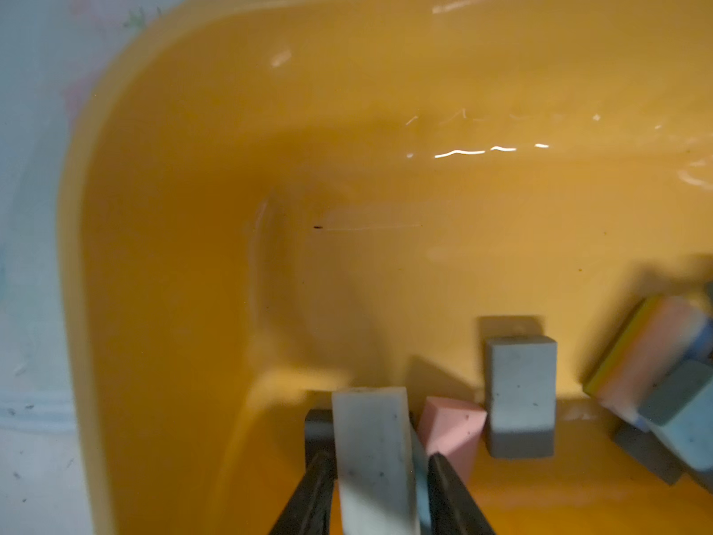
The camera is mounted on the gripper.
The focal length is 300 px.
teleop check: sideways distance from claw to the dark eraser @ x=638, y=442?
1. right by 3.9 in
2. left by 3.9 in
1
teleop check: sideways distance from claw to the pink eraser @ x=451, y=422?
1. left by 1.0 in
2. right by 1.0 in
2
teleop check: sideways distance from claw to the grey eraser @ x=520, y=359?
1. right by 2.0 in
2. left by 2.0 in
1
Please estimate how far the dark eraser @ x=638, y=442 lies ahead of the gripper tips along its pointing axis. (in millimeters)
15 mm
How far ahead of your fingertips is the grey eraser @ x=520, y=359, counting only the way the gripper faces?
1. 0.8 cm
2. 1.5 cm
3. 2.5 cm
3
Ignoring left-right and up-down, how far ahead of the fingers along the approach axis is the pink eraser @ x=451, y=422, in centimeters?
1.6 cm
